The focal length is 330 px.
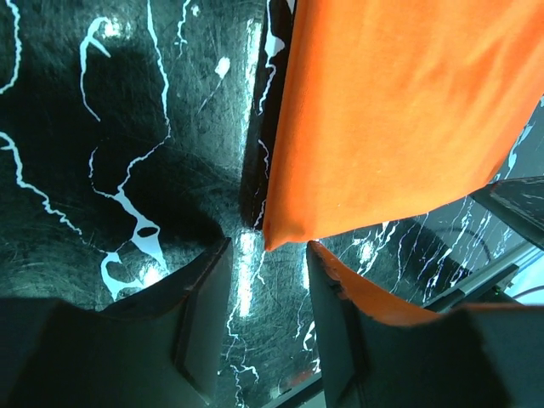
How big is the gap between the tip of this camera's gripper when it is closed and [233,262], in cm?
2.3

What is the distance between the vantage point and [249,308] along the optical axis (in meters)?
0.188

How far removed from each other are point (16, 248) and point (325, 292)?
3.91 inches

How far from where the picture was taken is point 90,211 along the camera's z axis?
0.361 feet

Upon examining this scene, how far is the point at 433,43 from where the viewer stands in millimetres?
139

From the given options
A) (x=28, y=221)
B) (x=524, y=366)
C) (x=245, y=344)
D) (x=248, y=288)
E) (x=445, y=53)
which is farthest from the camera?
(x=245, y=344)

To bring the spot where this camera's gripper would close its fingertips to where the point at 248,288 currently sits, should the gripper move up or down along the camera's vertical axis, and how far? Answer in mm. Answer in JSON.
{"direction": "down", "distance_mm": 25}

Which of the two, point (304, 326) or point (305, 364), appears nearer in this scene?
point (304, 326)

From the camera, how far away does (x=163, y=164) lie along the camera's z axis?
0.382 feet

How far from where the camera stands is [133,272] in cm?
13.2

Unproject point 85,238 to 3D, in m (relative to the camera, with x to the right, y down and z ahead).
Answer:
(-0.065, 0.011, 0.114)

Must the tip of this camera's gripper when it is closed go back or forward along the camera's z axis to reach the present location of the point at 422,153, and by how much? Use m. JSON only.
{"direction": "forward", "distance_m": 0.026}

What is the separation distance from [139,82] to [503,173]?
0.338m

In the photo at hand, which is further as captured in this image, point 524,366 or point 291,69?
point 291,69

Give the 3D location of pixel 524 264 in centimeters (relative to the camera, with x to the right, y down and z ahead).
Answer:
(45.1, 10.4, 59.0)

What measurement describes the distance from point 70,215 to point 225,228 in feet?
0.200

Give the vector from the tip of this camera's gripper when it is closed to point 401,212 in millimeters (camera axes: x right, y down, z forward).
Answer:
(78, -16, 48)

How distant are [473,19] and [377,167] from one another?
0.245 feet

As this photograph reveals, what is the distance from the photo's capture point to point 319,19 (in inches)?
4.23

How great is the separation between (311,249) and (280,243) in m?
0.020

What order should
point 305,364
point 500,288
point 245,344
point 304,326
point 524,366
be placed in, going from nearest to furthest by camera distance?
point 524,366
point 245,344
point 304,326
point 305,364
point 500,288

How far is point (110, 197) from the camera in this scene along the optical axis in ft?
0.366

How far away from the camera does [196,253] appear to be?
14.6 centimetres

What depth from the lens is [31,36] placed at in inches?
3.17

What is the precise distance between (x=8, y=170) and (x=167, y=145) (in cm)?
4.5

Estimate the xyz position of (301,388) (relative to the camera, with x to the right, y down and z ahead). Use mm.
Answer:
(25, 162, 294)
